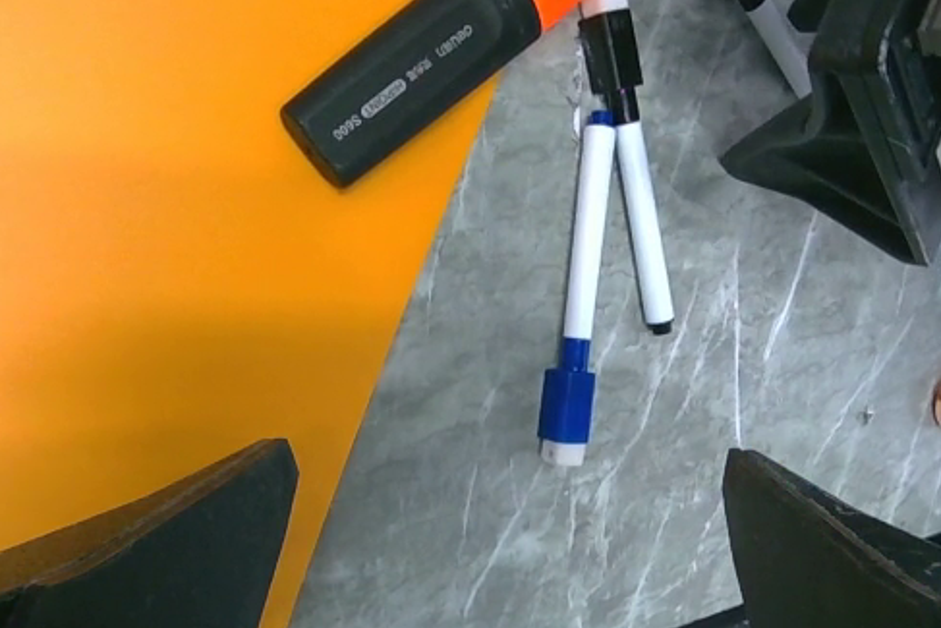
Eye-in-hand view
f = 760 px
(1) Which side edge of the image, right or left, would the orange notebook reach if pushed sideways along the longest route out?
[A] left [B] right
Solution: [B]
(2) If the gripper pushed the orange notebook sideways away from itself, which way would the orange notebook slide, right or left, from the camera's view?
[A] right [B] left
Solution: [B]
